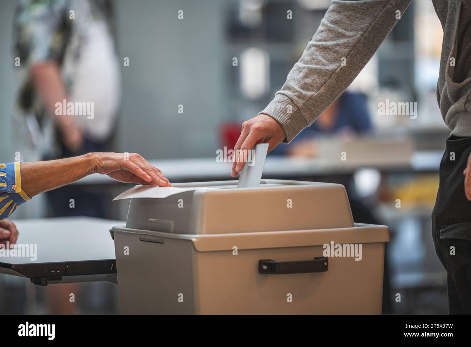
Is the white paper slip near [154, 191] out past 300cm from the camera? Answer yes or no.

no

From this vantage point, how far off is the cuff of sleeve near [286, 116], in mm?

around 2181mm

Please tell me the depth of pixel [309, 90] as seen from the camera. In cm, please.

around 217.2cm

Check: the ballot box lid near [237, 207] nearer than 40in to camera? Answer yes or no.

no

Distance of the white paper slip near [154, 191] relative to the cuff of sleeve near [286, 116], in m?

around 0.391m

